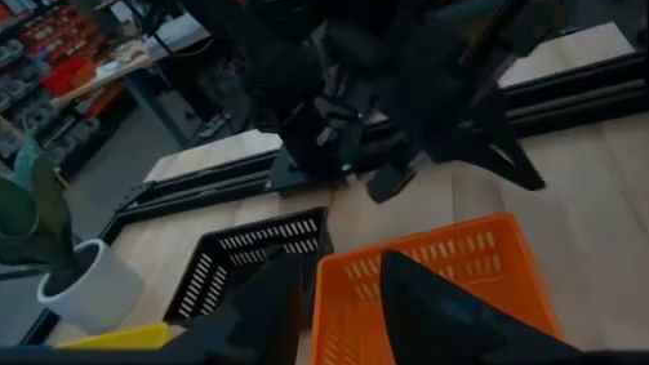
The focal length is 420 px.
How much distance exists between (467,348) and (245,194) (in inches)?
21.72

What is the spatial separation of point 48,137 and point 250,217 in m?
3.712

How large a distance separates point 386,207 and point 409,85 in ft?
0.597

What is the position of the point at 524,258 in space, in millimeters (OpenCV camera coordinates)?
(132, 51, 278)

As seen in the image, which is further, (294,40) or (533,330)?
(294,40)

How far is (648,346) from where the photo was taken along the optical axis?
258mm

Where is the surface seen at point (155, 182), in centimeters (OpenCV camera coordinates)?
(-30.2, 0.0, 73.5)

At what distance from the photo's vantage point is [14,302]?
2.402 metres

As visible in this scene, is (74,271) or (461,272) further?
(74,271)

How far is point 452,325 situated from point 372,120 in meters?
0.500

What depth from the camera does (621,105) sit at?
0.408 metres

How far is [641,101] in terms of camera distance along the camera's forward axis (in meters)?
0.401

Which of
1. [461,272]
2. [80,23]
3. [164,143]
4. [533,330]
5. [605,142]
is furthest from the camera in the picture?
[80,23]

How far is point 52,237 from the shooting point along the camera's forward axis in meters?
0.463

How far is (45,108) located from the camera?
344.1cm

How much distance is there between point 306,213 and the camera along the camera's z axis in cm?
41.7

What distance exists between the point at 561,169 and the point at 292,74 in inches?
10.93

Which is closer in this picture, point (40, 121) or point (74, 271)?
point (74, 271)

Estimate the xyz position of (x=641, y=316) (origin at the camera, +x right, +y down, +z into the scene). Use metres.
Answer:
(0.206, 0.087, 0.272)

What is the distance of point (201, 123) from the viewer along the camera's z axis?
10.004 feet

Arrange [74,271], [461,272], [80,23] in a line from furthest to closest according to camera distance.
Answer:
[80,23], [74,271], [461,272]

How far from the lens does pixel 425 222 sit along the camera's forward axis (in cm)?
41.3

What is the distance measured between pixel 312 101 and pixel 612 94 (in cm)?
30.2
